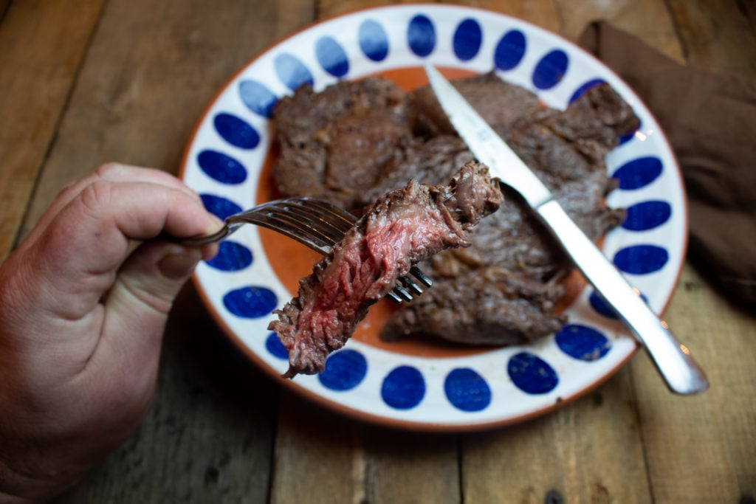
Looking at the picture, what's the actual width of the cooked steak at (x=505, y=239), in cm? Maybe 15.4 cm.
Can you estimate how long the knife is, in cm? Somewhere around 22.8 cm.
I want the one farther from the camera, the slice of steak on fork at (x=379, y=260) or the cooked steak at (x=505, y=239). That would be the cooked steak.
Could you check which is nearer to the camera, the fork at (x=310, y=232) or the knife? The fork is closer.
Please estimate the real-world length of the slice of steak on fork at (x=379, y=260), taking its longest visible dimension. I need it in cm. I'd put the slice of steak on fork at (x=379, y=260) at 10.3 cm.
Estimate how far the slice of steak on fork at (x=379, y=260) lies from the cooked steak at (x=505, y=239) in the physical scene. I need it in cm. Roughly 16.9 cm in a straight line.
